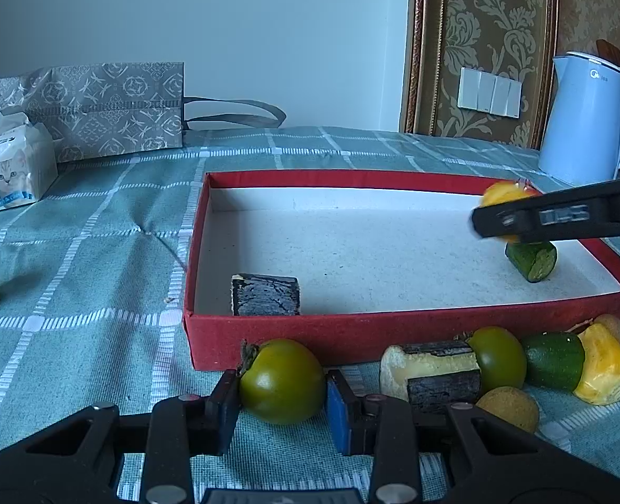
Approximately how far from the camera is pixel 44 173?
0.36m

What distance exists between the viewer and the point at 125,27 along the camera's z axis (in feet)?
2.01

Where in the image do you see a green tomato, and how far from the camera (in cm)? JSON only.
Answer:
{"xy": [281, 381], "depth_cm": 13.1}

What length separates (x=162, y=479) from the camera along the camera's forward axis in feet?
0.20

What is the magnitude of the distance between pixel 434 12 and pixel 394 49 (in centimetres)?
12.0

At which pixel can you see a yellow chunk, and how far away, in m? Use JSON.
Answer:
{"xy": [607, 372], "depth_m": 0.155}

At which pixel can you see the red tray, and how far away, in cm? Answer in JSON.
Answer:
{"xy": [339, 338], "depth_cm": 16.9}

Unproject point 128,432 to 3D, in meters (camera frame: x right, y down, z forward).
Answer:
(-0.045, 0.045, 0.083)

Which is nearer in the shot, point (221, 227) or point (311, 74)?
point (221, 227)

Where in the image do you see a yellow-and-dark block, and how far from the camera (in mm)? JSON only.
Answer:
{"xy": [434, 372], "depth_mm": 145}

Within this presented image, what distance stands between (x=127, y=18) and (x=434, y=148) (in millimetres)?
620

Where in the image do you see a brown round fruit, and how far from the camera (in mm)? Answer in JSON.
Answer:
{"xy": [508, 407], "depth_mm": 134}

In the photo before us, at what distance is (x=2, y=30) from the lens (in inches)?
20.93

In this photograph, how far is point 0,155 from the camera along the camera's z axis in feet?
0.97

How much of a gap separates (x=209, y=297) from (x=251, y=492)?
16.7cm

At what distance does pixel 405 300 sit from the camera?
231 mm

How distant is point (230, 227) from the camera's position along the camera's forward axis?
29.8 cm

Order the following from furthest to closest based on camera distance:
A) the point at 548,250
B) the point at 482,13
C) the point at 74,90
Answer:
the point at 482,13 → the point at 74,90 → the point at 548,250

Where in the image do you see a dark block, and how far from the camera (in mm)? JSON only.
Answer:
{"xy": [266, 294], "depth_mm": 170}

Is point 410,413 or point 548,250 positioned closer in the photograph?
point 410,413

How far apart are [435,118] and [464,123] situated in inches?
3.00

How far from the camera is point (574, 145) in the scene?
1.757 feet

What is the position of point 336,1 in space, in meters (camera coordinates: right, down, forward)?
(0.061, -0.502, 0.670)
